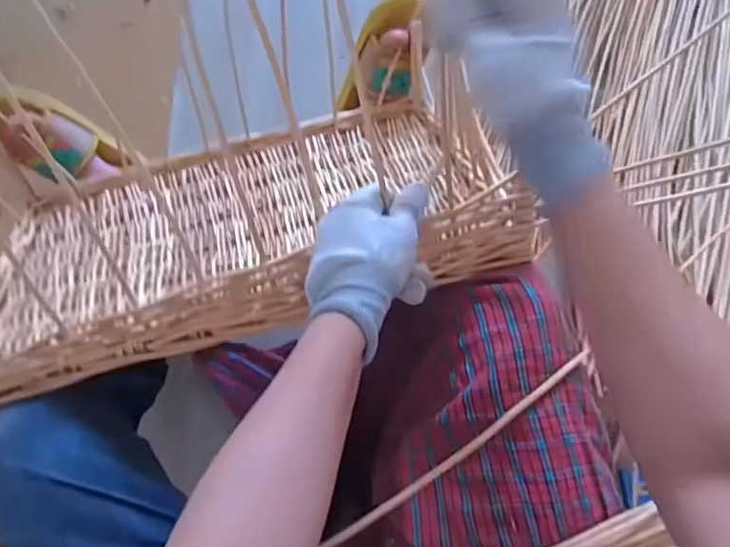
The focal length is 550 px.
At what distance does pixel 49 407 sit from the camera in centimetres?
46.8

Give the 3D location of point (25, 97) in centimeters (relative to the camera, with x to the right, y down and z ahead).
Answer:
(-41.5, -21.4, 66.7)

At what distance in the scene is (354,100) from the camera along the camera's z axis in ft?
2.698

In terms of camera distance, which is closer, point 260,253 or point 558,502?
point 558,502

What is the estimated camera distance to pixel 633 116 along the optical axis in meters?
0.868

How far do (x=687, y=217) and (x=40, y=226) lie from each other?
0.905m

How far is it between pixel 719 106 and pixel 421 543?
0.826 m

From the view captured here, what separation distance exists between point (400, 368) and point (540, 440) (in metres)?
0.245

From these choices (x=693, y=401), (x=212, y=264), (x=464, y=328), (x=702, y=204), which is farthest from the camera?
(x=702, y=204)

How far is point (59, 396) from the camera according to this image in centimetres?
48.4

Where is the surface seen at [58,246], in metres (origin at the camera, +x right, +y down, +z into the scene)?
(-0.367, -0.032, 0.649)

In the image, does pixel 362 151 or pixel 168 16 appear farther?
pixel 168 16

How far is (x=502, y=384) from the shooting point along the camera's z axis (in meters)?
0.460

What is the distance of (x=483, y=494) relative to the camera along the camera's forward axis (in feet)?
1.488

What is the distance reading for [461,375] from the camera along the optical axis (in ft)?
1.610

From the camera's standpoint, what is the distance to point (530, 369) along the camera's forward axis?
1.514 ft

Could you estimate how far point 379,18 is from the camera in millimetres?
712

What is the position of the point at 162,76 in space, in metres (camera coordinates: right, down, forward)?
(-0.340, -0.330, 0.924)

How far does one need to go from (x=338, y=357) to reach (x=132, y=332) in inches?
8.68

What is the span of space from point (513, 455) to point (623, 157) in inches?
22.89

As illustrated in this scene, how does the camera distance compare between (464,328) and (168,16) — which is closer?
(464,328)

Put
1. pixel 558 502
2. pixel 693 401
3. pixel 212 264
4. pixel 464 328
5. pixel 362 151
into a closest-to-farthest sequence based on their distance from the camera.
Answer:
pixel 693 401 → pixel 558 502 → pixel 464 328 → pixel 212 264 → pixel 362 151

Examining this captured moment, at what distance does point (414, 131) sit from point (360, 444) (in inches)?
15.76
